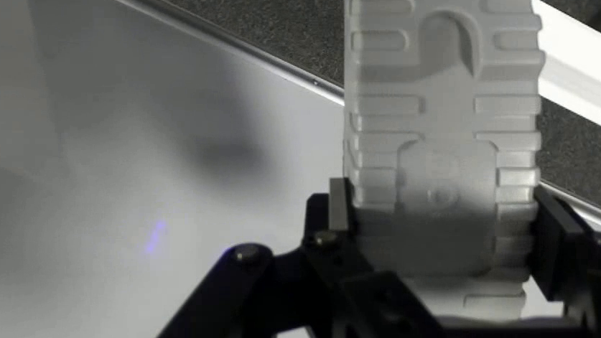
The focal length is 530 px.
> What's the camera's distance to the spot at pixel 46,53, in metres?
roughly 0.468 metres
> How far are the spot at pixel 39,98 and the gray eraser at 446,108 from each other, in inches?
roughly 16.5 inches
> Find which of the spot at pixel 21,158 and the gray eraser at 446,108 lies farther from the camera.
the spot at pixel 21,158
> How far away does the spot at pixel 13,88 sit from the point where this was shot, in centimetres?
roughly 46.5 centimetres
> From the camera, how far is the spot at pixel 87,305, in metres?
roughly 0.461 metres
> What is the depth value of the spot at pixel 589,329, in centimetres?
roughly 9.5 centimetres
